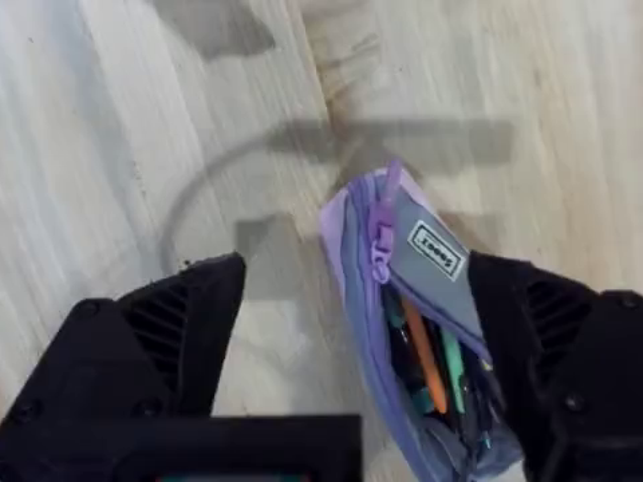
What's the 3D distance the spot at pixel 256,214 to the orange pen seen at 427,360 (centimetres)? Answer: 15.6 centimetres.
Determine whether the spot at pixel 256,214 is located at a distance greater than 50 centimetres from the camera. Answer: No.
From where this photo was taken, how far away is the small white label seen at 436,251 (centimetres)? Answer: 29.8 centimetres.
